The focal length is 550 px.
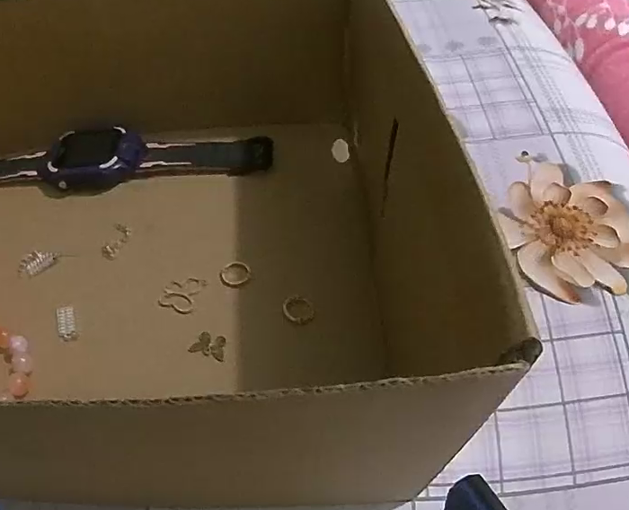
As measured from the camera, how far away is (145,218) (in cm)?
26.4

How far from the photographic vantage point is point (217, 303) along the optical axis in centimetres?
23.4

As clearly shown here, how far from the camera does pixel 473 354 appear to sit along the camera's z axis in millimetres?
124

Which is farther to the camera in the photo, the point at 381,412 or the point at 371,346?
the point at 371,346

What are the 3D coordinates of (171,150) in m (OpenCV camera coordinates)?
(-0.075, -0.057, 0.287)

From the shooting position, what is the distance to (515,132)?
0.30 m

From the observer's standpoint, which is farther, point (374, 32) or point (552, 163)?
point (552, 163)

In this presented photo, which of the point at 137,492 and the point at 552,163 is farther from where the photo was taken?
the point at 552,163

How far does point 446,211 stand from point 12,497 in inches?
7.19

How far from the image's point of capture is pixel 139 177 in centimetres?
28.2

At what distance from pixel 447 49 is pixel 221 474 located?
1.078 feet

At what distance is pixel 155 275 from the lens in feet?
0.80

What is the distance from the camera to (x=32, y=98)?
0.27 m

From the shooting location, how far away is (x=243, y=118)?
0.997ft

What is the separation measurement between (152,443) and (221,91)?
220mm

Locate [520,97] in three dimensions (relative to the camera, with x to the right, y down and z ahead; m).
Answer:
(0.130, -0.100, 0.320)

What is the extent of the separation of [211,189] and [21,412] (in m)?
0.19

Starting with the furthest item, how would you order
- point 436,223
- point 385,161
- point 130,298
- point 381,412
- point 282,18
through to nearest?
1. point 282,18
2. point 130,298
3. point 385,161
4. point 436,223
5. point 381,412

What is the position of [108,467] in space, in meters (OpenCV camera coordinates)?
(-0.053, 0.055, 0.130)

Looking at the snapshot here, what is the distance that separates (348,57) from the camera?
27.2cm

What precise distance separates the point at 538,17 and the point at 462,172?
1.190 ft

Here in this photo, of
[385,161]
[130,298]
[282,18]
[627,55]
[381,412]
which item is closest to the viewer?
[381,412]

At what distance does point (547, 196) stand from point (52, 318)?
0.25 meters
